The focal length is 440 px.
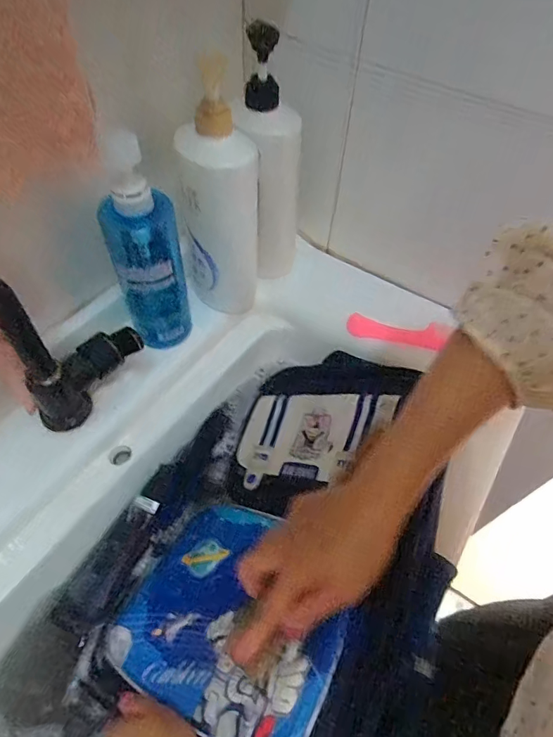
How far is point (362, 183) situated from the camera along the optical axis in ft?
1.842

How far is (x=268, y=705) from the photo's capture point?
307 millimetres

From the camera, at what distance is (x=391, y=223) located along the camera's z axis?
601 millimetres

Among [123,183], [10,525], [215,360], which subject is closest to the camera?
[123,183]

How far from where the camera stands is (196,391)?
0.592 m

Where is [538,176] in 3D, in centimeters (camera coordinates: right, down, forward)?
(27.7, -20.2, 46.9)

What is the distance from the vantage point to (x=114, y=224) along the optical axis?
41.2cm

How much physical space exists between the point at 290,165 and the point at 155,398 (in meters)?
0.321

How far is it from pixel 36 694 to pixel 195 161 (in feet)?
1.685

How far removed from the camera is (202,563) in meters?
0.447

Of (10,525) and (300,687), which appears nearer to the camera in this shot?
(300,687)

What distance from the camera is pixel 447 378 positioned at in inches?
12.68

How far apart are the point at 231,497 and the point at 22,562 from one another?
21.4cm

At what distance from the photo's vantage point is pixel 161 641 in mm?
403

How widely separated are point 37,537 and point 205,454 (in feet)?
0.627

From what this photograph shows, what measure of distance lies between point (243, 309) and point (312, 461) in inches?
9.10

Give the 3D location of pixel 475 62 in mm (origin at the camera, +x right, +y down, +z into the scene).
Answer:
(196, -300, 436)

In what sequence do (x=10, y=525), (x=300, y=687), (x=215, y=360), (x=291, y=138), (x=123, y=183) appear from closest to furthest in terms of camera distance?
1. (x=300, y=687)
2. (x=123, y=183)
3. (x=10, y=525)
4. (x=291, y=138)
5. (x=215, y=360)

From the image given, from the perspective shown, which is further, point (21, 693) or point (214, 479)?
point (214, 479)

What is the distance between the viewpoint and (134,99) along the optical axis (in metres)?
0.448

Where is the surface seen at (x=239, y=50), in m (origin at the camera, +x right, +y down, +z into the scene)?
(-0.036, -0.309, 0.433)

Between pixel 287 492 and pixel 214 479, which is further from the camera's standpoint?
pixel 214 479

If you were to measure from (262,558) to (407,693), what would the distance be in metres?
0.155
